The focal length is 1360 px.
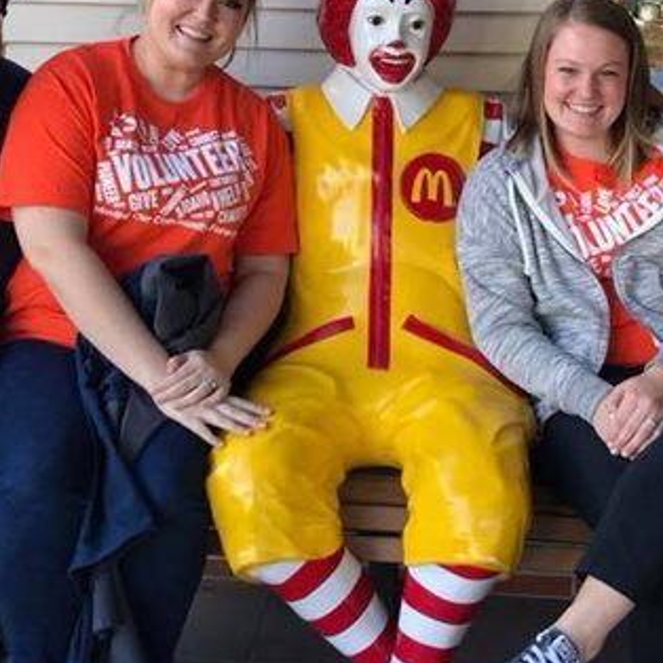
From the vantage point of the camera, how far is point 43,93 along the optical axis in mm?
2736

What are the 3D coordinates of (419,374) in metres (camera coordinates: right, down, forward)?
(0.18, 0.09, 2.81)

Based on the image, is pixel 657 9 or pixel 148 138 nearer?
pixel 148 138

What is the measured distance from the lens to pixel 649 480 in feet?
7.66

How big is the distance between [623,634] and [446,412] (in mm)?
1210

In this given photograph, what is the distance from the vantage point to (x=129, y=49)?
287 cm

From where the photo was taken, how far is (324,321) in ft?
9.60

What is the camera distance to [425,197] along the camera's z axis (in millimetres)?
2942

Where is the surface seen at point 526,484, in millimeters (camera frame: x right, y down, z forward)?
(364, 285, 2524)

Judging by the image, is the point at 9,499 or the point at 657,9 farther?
the point at 657,9

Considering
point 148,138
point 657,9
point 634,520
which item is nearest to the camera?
point 634,520

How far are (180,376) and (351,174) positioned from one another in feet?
2.09

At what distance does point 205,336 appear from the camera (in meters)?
2.72

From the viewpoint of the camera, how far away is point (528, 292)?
2742 mm

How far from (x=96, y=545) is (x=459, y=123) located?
1199 mm

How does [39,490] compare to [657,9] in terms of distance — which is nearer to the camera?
[39,490]

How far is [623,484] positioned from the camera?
2.36 metres

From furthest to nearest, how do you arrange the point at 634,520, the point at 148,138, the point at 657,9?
1. the point at 657,9
2. the point at 148,138
3. the point at 634,520

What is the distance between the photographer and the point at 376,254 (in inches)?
115

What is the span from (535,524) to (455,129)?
0.90 metres

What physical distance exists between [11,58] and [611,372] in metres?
1.82

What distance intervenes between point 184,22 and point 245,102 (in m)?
0.23

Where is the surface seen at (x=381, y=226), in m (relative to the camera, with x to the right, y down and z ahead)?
(0.11, -0.22, 2.92)
